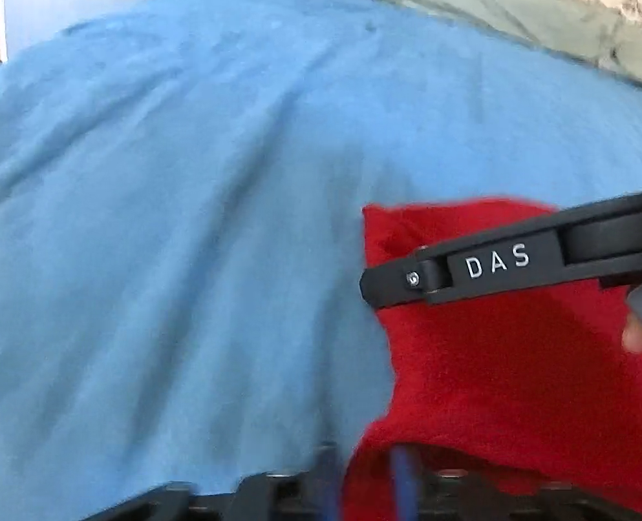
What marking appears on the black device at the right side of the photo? The black device bears the letters "DAS" in white.
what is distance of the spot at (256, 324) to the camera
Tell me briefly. It's about 19.8 cm away.
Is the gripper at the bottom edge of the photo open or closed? The gripper appears to be open, with a gap between its two jaws.
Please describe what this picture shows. The picture shows a red fabric item lying on a blue cloth surface, with a black device extending over it from the right and dark gripper parts visible along the bottom edge.
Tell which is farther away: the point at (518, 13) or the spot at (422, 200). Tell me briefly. The point at (518, 13) is further.
